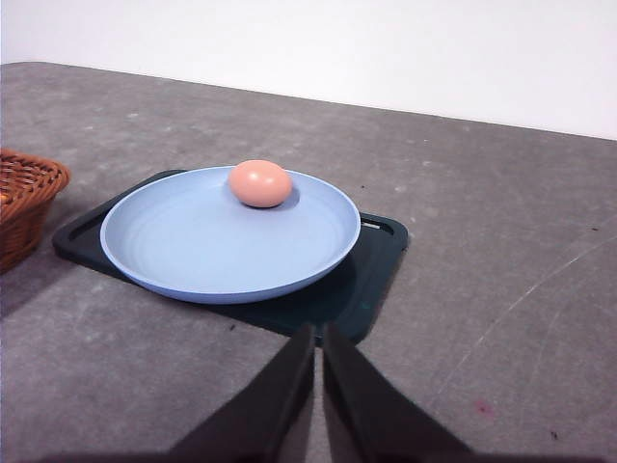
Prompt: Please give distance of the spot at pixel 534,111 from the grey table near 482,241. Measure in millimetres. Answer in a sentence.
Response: Taking depth into account, the spot at pixel 534,111 and the grey table near 482,241 are 368 mm apart.

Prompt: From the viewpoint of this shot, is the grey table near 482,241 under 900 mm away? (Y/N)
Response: Y.

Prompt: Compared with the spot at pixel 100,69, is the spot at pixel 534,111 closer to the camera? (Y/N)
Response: Y.

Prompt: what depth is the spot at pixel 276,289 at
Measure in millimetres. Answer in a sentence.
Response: The distance between the lens and the spot at pixel 276,289 is 276 mm.

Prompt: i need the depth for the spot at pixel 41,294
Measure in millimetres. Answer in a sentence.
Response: Measured from the camera, the spot at pixel 41,294 is 309 mm away.

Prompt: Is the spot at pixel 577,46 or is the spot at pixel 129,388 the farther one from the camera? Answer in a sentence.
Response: Of the spot at pixel 577,46 and the spot at pixel 129,388, the camera is farther from the spot at pixel 577,46.

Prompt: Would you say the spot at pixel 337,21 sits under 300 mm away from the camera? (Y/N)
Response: N.

